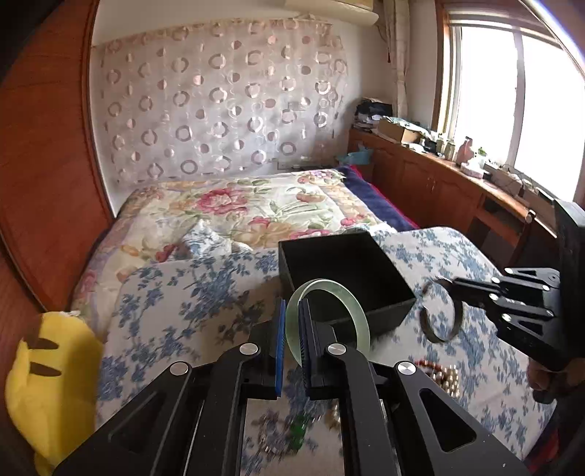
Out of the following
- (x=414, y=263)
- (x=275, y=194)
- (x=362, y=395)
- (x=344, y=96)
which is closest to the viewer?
(x=362, y=395)

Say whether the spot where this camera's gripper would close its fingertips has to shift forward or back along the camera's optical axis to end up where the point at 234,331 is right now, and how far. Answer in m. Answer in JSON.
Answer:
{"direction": "forward", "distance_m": 0.110}

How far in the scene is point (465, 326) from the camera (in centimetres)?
23.6

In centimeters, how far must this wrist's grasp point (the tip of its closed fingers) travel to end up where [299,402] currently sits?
12.2

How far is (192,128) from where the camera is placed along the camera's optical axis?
5.238ft

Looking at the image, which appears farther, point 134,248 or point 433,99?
point 433,99

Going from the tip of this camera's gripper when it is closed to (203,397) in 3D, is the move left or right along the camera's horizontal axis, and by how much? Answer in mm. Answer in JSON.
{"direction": "left", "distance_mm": 31}

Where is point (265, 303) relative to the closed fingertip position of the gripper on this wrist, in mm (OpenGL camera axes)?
(-33, -33, -145)

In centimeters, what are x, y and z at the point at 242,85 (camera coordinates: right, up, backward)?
(-41.9, 138.3, -151.0)

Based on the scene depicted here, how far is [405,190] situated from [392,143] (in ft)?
1.31

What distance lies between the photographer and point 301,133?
1920 millimetres

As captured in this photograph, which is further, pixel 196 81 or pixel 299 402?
pixel 196 81

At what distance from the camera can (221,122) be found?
165.5cm

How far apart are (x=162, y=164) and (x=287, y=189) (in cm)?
130.3

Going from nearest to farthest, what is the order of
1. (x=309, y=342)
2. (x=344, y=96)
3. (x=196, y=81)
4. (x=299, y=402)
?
(x=309, y=342)
(x=299, y=402)
(x=196, y=81)
(x=344, y=96)

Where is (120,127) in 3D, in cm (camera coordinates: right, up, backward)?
(-150.1, 106.2, -131.0)

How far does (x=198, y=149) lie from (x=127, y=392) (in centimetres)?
199.4

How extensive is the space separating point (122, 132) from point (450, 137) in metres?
2.92

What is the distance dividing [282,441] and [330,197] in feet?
3.69

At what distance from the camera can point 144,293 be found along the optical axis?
0.27 metres

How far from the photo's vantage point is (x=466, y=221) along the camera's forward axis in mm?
1088

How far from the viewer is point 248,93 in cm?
156.9

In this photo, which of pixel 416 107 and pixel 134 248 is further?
pixel 416 107

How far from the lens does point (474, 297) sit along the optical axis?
15.0cm

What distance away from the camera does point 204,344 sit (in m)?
0.22

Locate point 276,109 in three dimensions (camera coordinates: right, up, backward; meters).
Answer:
(-0.141, 1.244, -1.733)

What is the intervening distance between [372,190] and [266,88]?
130.3 centimetres
